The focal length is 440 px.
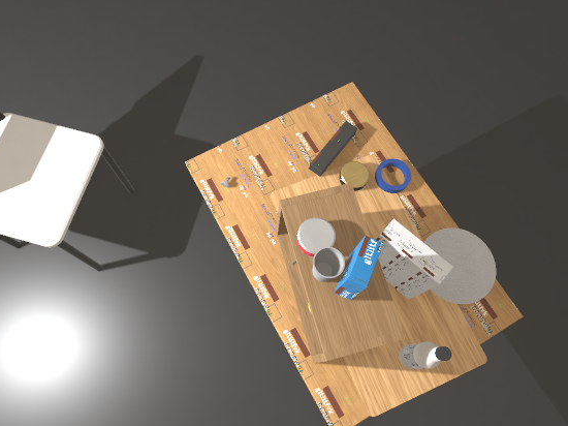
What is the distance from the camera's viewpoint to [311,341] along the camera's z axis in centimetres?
116.1

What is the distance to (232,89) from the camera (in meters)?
2.25

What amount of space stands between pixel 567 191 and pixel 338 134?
1.44 metres

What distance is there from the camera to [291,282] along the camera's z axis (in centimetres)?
121.0

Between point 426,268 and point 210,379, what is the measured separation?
112.2 cm

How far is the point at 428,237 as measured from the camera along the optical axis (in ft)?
4.16

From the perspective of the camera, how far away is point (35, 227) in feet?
4.87

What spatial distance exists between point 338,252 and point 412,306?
42.6 cm

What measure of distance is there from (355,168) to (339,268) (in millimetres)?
467

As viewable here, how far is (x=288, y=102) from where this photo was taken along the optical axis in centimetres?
223.7

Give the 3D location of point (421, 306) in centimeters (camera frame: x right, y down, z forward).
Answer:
(37.8, 25.6, 122.5)

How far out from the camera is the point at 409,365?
112.6cm

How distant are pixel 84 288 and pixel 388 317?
4.654ft

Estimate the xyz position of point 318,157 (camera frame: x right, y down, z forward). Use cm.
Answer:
(10.3, -16.4, 132.0)

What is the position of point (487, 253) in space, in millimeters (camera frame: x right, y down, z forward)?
(574, 115, 1265)

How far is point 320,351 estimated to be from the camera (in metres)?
1.15

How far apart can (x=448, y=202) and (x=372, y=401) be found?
48.37 inches

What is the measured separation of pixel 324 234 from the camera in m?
0.98
